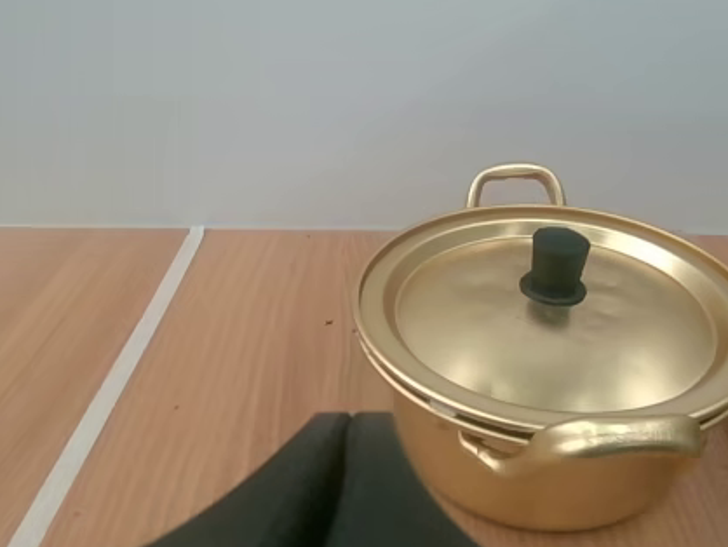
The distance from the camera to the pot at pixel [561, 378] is 24.2 centimeters.
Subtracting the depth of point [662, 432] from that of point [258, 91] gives 26.2 centimeters.
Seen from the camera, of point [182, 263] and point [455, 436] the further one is point [182, 263].
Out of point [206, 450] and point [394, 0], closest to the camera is point [206, 450].
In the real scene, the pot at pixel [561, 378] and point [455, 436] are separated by 4.5 centimeters, point to point.
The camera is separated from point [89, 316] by 41.1 centimeters.
